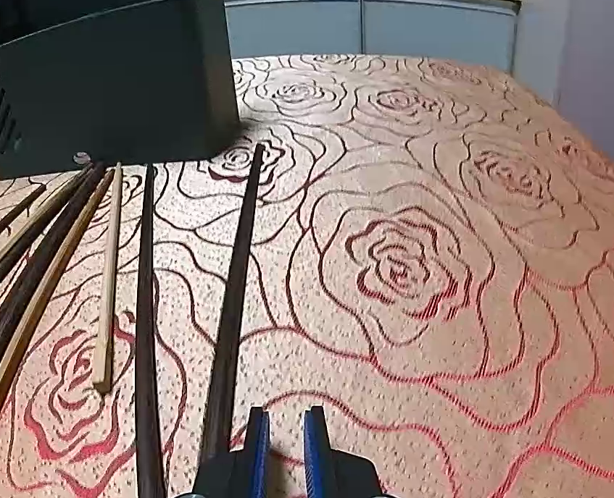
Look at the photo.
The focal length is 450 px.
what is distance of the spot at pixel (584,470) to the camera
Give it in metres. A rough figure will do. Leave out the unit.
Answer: 0.11
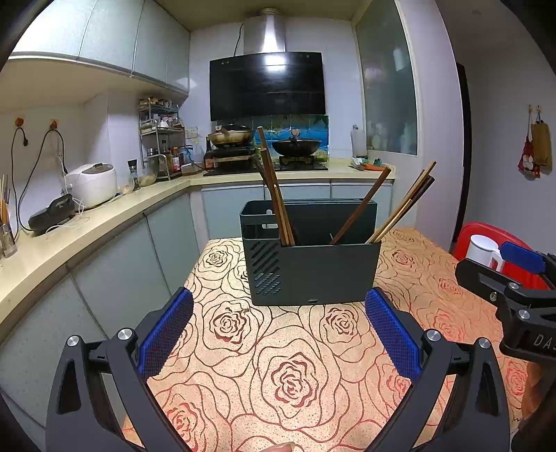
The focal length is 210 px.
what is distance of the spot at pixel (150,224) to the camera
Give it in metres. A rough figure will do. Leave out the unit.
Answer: 0.78
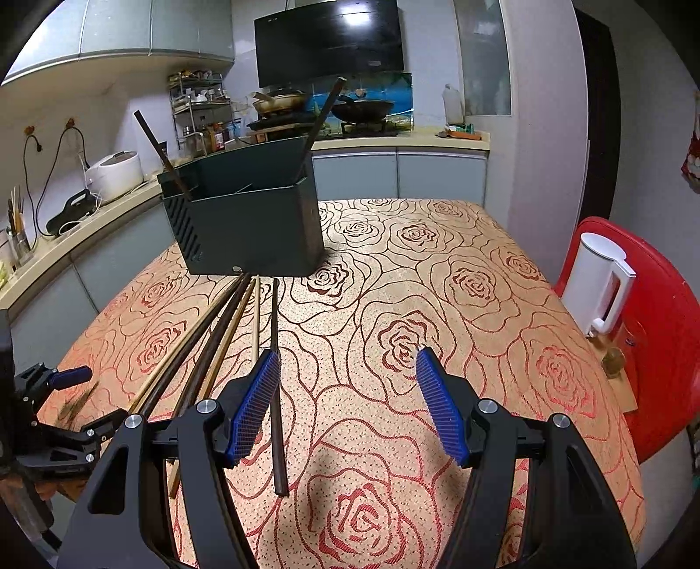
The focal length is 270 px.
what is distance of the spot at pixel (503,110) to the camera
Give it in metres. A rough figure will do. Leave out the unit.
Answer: 0.68
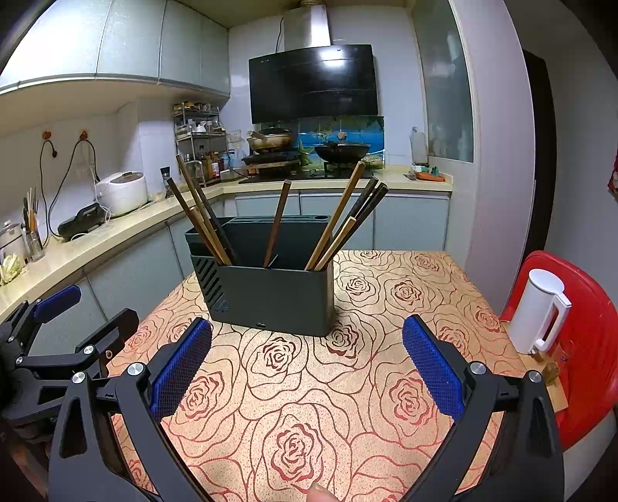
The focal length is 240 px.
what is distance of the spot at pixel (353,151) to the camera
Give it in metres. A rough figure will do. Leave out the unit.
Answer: 1.17
